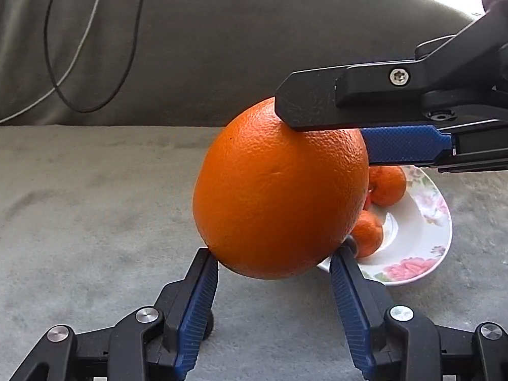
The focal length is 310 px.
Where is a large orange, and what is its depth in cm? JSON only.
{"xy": [279, 195], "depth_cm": 9.1}
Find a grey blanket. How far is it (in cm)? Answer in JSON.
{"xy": [37, 227], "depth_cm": 19.0}
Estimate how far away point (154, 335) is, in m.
0.071
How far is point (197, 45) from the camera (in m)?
0.288
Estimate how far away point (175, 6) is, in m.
0.255
